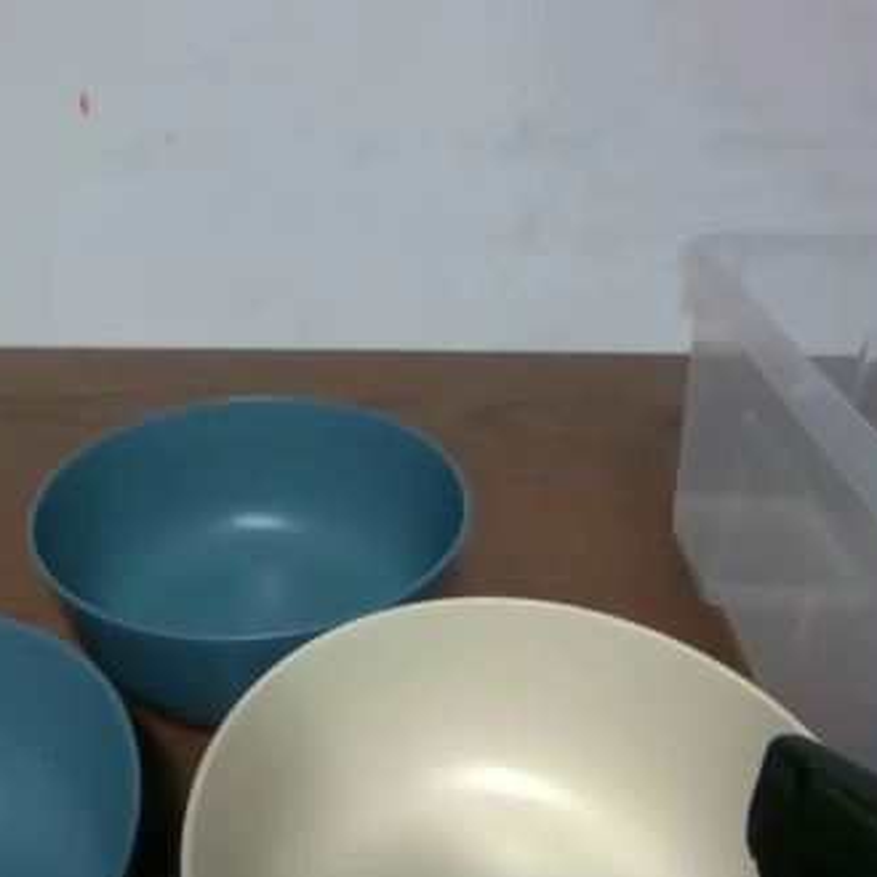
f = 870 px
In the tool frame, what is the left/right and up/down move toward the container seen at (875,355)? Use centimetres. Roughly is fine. right 25 cm, down 5 cm
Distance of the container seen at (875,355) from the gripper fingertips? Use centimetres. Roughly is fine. 39 cm
